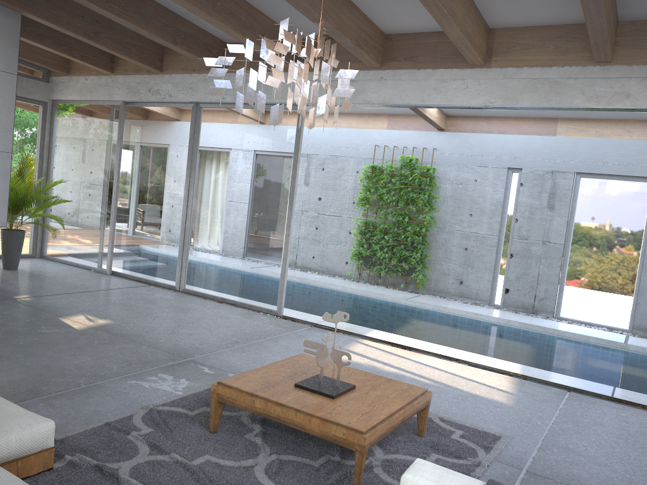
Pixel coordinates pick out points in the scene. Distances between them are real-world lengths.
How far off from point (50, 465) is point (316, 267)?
9.05 m

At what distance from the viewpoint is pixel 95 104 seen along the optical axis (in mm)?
9049

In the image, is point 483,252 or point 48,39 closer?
point 48,39

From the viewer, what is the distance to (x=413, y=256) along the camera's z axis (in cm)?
1046

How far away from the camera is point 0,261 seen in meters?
8.96

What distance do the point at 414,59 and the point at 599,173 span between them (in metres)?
4.64

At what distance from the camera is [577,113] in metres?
9.08

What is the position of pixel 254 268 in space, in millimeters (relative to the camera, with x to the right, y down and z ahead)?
(-930, 353, 7533)

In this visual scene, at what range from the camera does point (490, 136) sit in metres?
9.99

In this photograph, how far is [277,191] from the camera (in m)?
7.33

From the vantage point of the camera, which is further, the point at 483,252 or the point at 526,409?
the point at 483,252

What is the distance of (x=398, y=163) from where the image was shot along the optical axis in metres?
10.9

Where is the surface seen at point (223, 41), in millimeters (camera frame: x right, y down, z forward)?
(-1327, -2675, 7472)

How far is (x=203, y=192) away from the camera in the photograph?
799 cm

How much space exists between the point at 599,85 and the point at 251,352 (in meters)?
4.19

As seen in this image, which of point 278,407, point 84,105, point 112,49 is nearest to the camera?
point 278,407

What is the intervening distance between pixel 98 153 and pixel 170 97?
1.80 m

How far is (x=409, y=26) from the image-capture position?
19.8ft

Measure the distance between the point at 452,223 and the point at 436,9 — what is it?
6.10m

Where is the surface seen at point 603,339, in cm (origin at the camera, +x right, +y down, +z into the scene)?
(411, 142, 821)

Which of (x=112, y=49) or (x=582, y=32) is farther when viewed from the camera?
(x=112, y=49)

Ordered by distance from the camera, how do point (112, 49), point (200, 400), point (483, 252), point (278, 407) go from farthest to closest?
1. point (483, 252)
2. point (112, 49)
3. point (200, 400)
4. point (278, 407)

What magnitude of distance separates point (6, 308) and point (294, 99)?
198 inches
